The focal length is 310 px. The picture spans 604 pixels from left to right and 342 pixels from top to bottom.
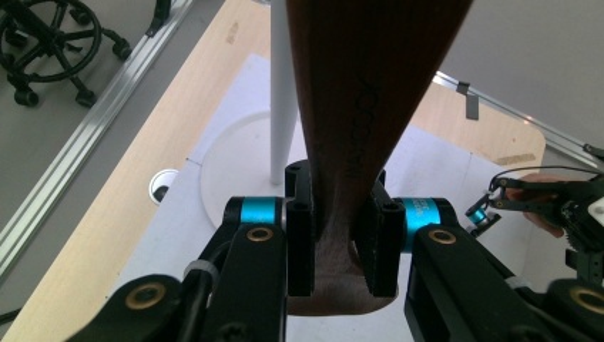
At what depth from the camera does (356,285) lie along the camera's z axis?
13.0 centimetres

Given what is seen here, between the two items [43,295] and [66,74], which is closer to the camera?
[43,295]

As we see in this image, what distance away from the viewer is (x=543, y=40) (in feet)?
4.325

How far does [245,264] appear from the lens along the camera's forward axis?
0.060 m

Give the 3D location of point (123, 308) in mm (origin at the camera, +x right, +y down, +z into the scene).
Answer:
(-30, 23, 51)

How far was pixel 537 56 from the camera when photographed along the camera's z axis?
1.295 metres

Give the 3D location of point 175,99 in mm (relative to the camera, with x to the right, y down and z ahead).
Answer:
(-195, -112, 477)

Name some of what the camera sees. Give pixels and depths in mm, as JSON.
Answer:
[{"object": "office chair", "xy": [57, 43], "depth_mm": 986}, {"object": "pole", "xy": [281, 91], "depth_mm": 176}]

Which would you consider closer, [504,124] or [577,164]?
[504,124]

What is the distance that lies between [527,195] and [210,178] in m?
0.371

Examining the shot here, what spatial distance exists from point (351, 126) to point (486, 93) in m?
1.403

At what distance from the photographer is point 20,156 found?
39.77 inches

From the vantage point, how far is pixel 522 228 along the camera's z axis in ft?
1.496

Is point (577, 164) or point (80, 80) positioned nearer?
point (80, 80)

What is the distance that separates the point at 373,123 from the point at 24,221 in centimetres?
126.5

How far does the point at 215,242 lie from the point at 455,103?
53.7 centimetres

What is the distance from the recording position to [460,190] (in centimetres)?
46.2

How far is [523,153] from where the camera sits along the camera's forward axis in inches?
19.89
